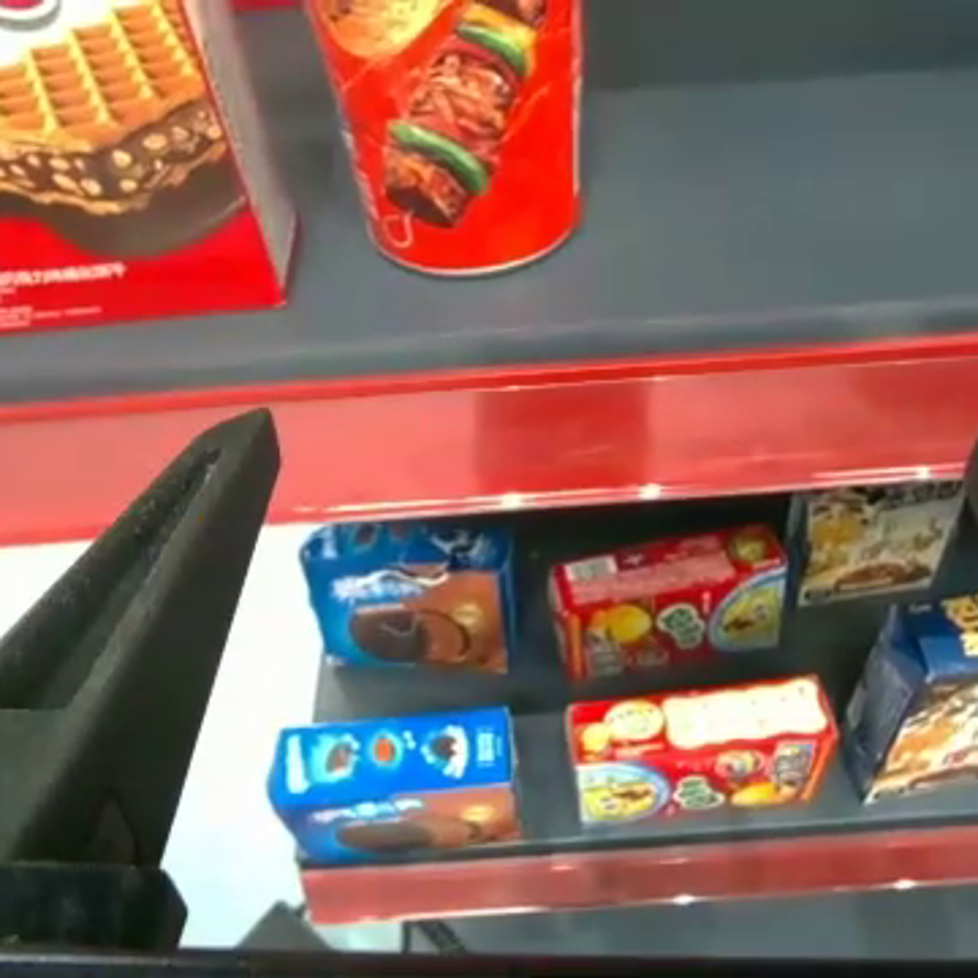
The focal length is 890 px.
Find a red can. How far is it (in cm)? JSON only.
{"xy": [452, 69], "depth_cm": 22.0}
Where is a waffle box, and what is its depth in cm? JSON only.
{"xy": [47, 134], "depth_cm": 21.2}
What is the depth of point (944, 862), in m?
0.58
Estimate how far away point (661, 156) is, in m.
0.30
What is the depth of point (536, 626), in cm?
67.3
